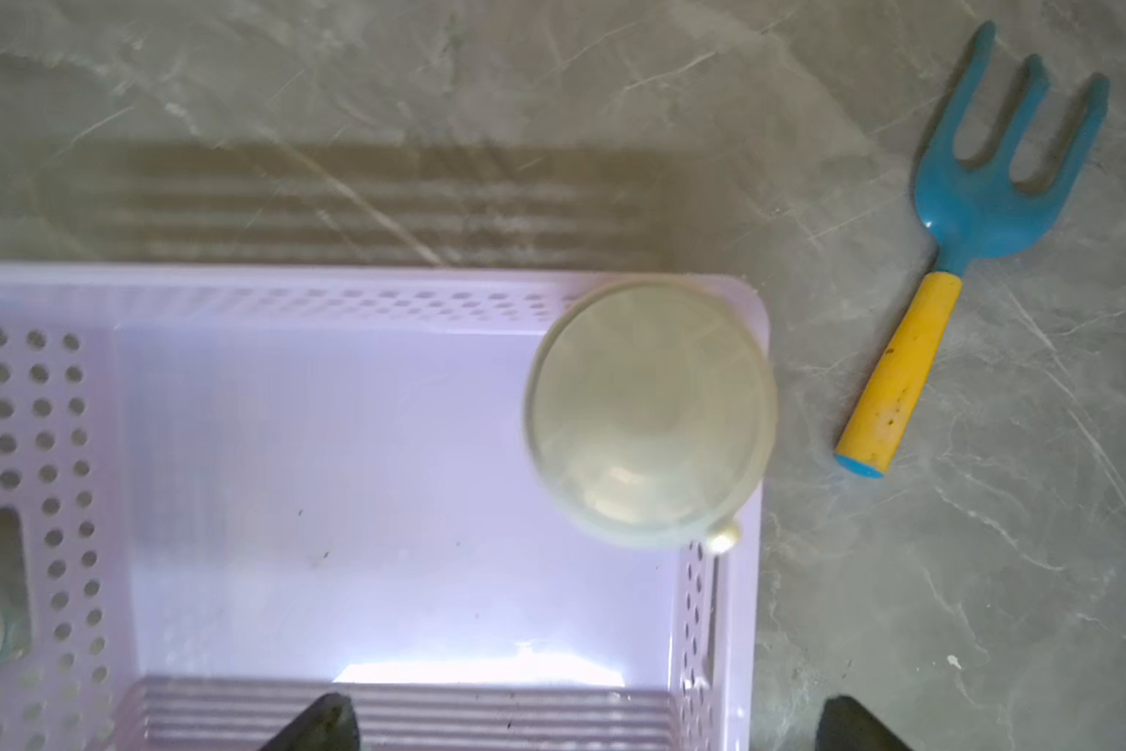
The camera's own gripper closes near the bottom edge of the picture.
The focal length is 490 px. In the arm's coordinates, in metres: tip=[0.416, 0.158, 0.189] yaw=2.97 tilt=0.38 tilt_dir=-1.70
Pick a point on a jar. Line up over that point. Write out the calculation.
Jar: at (650, 413)
Where the gripper would land: (583, 508)
Gap right in the image ≈ 0.018 m
Gap up in the image ≈ 0.054 m
Image right, in the arm's axes = (cos(yaw), sin(yaw)) = (cos(2.97), sin(2.97)) = (-0.985, 0.171)
Image up, in the arm's axes = (-sin(yaw), cos(yaw)) = (-0.171, -0.985)
Move = gap right × image right + gap up × image up = 0.018 × (-0.985, 0.171) + 0.054 × (-0.171, -0.985) = (-0.027, -0.050) m
Goal = tip + move = (0.416, 0.158) + (-0.027, -0.050) = (0.389, 0.108) m
Distance to move = √((-0.027)² + (-0.050)²) = 0.057 m
Lined up already (within 0.02 m)? 0.057 ≥ 0.02, so no
